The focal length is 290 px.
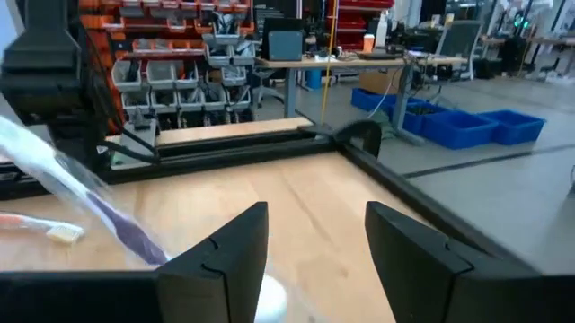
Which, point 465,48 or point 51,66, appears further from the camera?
point 465,48

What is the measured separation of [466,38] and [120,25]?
343.7cm

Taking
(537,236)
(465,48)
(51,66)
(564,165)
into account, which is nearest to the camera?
(51,66)

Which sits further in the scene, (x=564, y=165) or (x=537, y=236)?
(x=564, y=165)

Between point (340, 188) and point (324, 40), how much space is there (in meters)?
2.380

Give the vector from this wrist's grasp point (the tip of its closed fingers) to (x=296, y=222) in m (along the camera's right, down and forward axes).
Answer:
(-0.003, 0.045, 0.199)

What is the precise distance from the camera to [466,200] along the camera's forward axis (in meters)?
1.855

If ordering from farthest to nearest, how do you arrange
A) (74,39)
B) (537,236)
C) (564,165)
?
(564,165) > (537,236) > (74,39)

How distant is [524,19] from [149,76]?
18.858 feet

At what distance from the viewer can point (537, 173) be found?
2.206 metres

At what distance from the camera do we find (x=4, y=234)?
27.9 cm

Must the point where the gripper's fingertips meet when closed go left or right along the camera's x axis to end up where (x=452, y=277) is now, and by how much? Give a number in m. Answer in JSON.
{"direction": "right", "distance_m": 0.022}

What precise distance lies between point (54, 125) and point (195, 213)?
20.0 centimetres

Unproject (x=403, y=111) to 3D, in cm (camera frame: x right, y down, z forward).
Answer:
(112.2, -50.2, 281.8)

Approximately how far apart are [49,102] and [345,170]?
368 mm

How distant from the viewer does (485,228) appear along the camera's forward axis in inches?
63.22

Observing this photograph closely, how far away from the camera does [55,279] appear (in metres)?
0.034

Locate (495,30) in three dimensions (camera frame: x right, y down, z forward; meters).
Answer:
(3.438, -2.217, 4.767)

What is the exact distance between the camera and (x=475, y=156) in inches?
97.01

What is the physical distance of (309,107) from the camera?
354.6 centimetres

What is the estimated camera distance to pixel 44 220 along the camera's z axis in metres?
0.288

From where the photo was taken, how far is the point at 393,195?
1.191 ft

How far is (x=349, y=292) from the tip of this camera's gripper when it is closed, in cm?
15.3

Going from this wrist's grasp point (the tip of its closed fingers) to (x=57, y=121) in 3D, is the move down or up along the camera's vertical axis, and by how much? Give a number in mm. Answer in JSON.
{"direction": "up", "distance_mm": 67}

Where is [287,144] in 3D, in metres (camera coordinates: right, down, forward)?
(-0.003, -0.031, 0.464)
